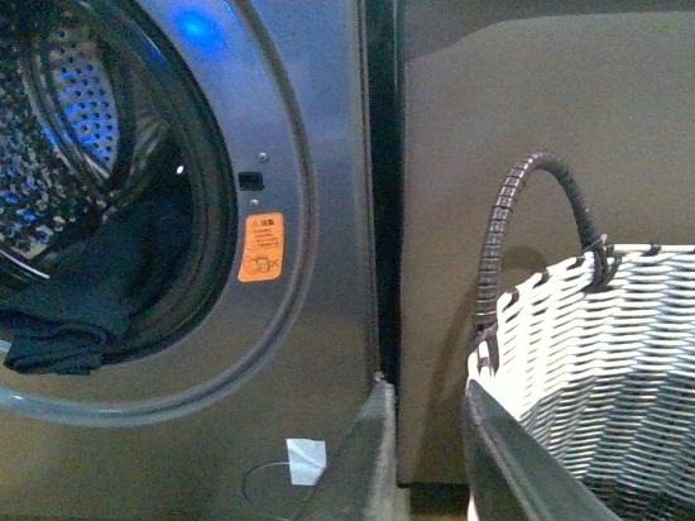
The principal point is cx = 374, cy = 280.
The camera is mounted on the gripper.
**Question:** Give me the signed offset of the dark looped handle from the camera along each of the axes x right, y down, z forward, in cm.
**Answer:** (5.8, 2.0, 26.5)

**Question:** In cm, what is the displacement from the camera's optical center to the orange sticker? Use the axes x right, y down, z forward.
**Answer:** (-9.3, -1.8, 42.1)

